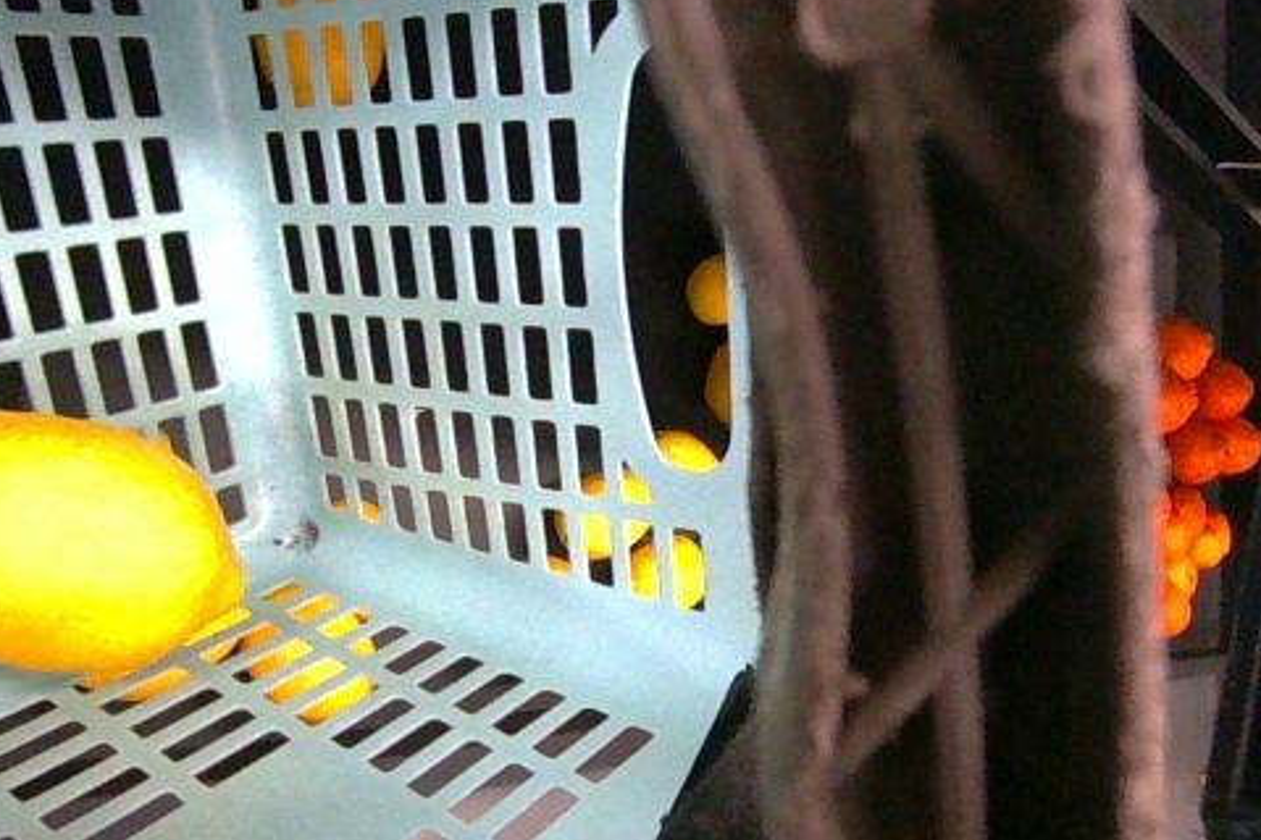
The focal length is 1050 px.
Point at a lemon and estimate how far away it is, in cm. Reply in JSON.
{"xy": [45, 542], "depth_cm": 24.9}
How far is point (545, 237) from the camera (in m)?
0.273
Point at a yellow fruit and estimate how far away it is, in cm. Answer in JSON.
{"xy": [642, 568], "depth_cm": 29.8}
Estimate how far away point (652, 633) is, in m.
0.296
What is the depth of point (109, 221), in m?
0.291
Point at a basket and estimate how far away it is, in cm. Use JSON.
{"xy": [256, 200], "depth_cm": 31.5}
